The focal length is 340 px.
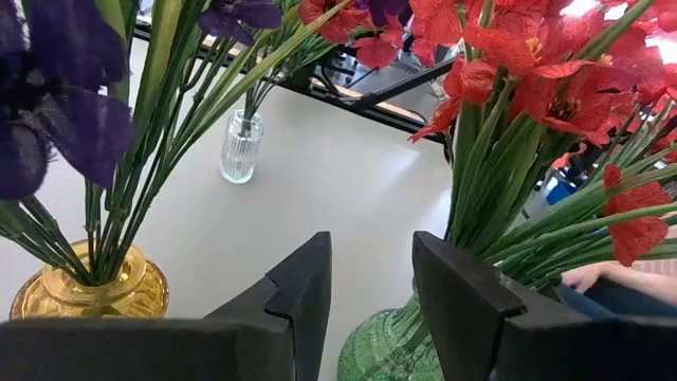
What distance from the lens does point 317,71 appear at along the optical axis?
2.590 ft

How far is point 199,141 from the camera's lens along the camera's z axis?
0.478 m

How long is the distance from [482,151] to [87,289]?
0.203 metres

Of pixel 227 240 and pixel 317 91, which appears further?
pixel 317 91

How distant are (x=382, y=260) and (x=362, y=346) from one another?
20.0cm

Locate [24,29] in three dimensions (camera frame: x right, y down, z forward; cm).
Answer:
(-4.7, -2.5, 5.1)

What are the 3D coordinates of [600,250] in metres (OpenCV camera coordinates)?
(0.106, 0.023, 0.139)

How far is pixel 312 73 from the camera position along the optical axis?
2.496 feet

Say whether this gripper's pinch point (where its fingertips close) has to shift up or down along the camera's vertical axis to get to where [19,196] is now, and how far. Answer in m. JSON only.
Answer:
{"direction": "up", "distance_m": 0.019}

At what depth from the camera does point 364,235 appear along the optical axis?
45.8 centimetres

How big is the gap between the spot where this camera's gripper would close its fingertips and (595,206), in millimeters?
92

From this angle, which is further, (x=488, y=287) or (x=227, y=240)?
(x=227, y=240)

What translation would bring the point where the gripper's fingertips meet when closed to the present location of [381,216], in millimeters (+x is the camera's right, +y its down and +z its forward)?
(49, 13, 399)

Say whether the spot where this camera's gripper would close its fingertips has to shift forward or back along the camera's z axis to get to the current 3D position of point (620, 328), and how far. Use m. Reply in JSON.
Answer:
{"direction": "back", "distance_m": 0.073}

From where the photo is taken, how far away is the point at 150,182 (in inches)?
6.95

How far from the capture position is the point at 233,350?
35mm

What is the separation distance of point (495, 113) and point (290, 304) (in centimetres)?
9.4

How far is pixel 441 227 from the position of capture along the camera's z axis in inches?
21.66

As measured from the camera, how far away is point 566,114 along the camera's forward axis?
0.101 meters

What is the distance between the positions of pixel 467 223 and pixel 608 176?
57 mm

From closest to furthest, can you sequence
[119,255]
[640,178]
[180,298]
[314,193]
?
[640,178]
[119,255]
[180,298]
[314,193]

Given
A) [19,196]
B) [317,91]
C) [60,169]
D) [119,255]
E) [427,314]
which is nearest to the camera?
[19,196]

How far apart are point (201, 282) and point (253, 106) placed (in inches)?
7.97

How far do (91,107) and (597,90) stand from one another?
4.99 inches

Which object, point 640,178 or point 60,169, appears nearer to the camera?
point 640,178

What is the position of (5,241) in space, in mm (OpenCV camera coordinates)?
(-269, 38, 272)

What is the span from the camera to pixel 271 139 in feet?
1.825
